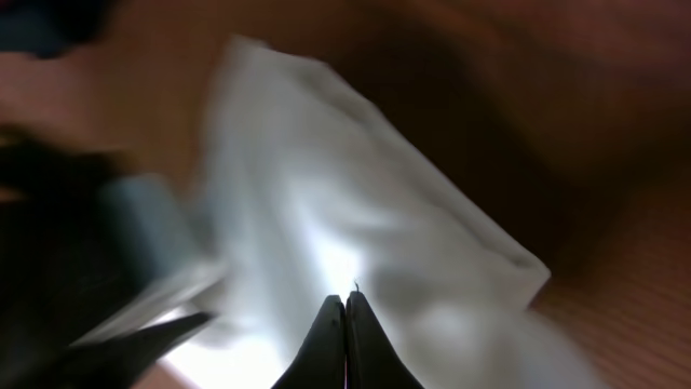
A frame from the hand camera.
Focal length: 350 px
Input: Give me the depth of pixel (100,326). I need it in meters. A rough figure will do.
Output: 0.11 meters
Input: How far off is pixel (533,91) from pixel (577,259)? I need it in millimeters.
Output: 75 millimeters
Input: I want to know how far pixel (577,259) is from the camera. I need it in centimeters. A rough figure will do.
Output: 15 centimeters
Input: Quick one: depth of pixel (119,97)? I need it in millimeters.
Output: 301 millimeters
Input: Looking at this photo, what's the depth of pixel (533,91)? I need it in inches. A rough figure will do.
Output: 6 inches
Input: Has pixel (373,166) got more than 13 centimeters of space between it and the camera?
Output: yep
